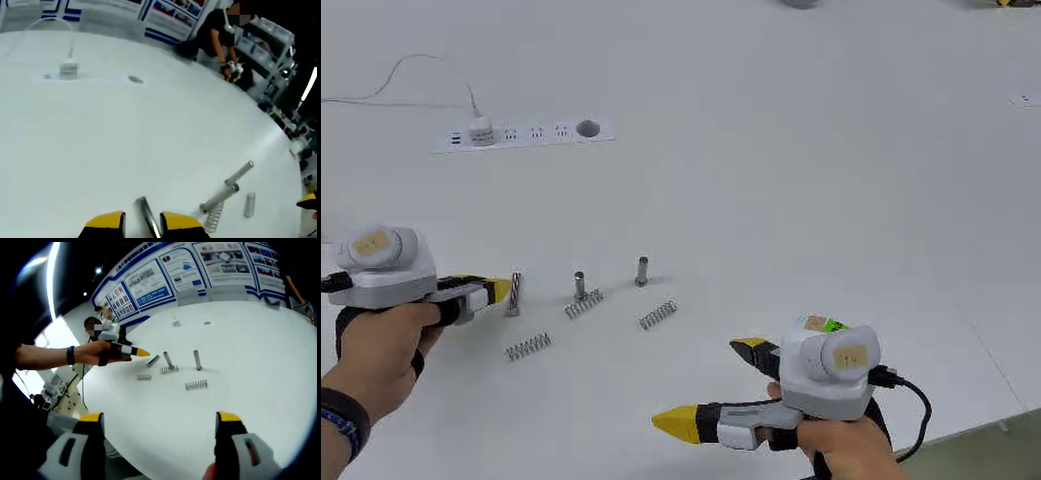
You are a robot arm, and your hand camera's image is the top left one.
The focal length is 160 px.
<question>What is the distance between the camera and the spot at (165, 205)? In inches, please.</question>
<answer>6.1 inches</answer>
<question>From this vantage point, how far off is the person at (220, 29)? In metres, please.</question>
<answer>1.155 metres</answer>
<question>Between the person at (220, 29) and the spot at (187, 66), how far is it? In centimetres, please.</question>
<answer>65.8 centimetres</answer>
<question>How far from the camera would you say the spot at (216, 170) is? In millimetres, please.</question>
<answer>247 millimetres</answer>
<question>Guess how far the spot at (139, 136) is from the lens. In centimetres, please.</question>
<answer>22.6 centimetres</answer>
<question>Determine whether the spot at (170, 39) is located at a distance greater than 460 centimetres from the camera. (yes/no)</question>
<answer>no</answer>
